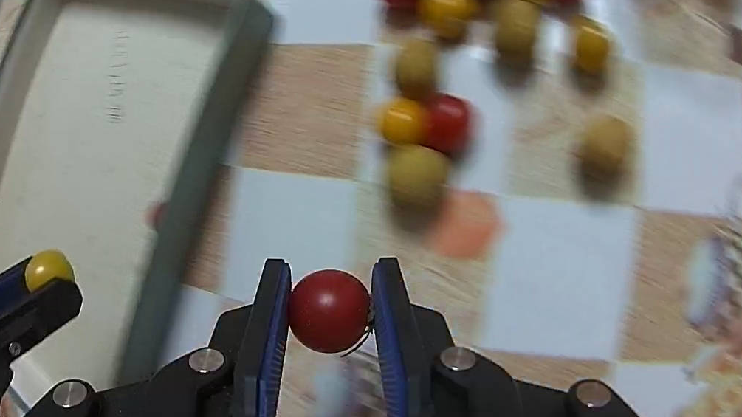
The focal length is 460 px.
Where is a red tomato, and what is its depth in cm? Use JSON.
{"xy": [328, 309], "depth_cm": 10.3}
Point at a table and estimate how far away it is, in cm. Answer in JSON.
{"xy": [523, 246], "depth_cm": 17.6}
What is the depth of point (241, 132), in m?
0.229
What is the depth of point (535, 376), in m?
0.164
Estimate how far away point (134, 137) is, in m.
0.250
